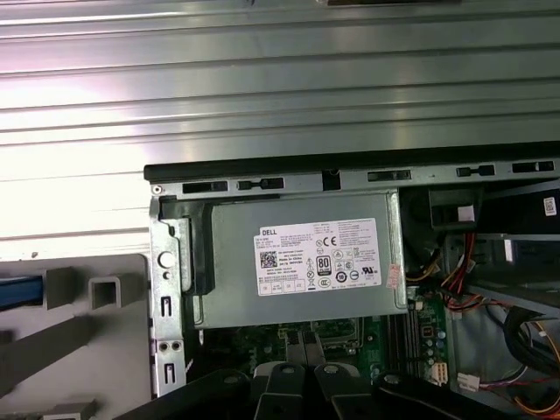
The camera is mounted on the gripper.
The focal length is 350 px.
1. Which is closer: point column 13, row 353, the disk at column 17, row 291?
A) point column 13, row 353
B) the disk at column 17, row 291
A)
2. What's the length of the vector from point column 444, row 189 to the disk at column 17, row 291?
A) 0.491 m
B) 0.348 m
B)
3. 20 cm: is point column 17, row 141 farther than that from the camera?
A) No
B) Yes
B)
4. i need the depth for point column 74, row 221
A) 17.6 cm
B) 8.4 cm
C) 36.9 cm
C)
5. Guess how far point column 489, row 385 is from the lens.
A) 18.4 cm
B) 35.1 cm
B)
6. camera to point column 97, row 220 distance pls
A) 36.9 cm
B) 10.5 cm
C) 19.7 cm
A)
